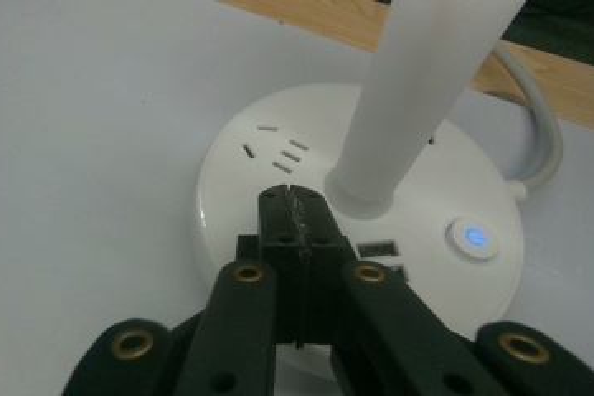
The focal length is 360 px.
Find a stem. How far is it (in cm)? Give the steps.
Position in the image: (413, 91)
Opposite edges: (373, 56), (449, 108)
Span in the image = sqrt((449 - 373)**2 + (108 - 56)**2) = 92 px
Real span ~ 2.2 cm
Depth = focal length * real span / span in the image = 360 * 2.2 / 92 = 8.6 cm
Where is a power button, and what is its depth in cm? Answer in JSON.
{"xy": [472, 238], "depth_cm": 11.9}
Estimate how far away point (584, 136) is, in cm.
19.2
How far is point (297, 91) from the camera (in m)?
0.155
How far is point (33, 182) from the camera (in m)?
0.160
